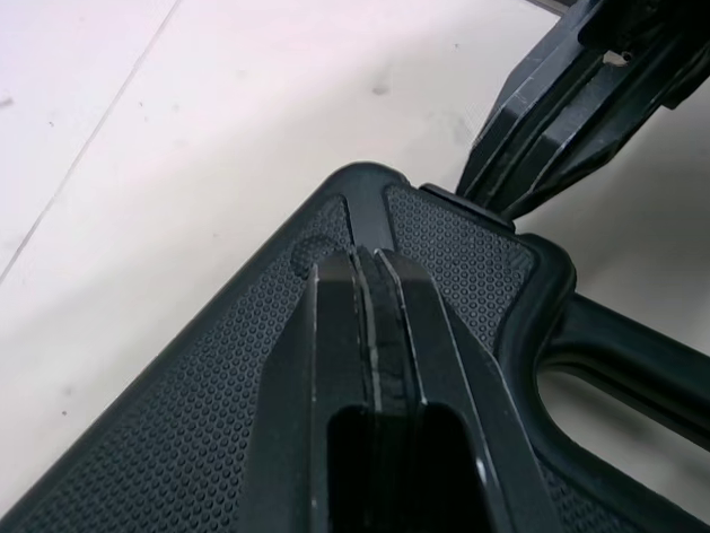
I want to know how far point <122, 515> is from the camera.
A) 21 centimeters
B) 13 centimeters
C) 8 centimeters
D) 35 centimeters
C
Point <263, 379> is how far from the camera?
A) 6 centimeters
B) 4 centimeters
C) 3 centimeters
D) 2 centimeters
A
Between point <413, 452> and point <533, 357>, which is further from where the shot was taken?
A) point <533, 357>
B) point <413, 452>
A
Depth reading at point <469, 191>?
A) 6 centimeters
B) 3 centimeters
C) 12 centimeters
C
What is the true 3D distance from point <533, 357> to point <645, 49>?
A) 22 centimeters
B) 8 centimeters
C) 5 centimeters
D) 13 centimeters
B
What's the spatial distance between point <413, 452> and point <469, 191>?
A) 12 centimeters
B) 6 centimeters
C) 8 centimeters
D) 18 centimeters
C
